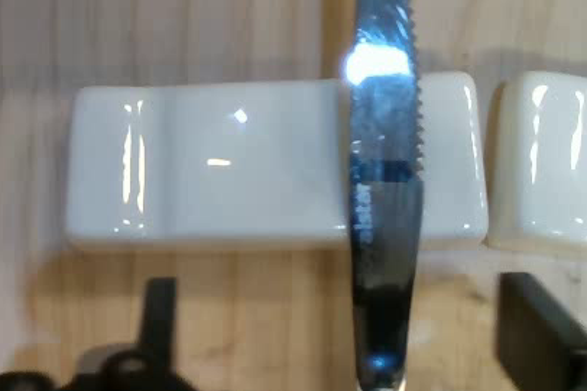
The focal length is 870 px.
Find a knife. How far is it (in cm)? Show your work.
Location: (380, 187)
Edge pixels: (348, 167), (419, 165)
Apparent span = √((419 − 348)² + (167 − 165)²) = 71 px
Real span ≈ 1.7 cm
Distance from the camera = focal length × real span / apparent span = 870 × 1.7 / 71 = 20.8 cm
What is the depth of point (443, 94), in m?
0.224
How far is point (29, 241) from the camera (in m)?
0.248
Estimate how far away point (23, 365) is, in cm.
24.3
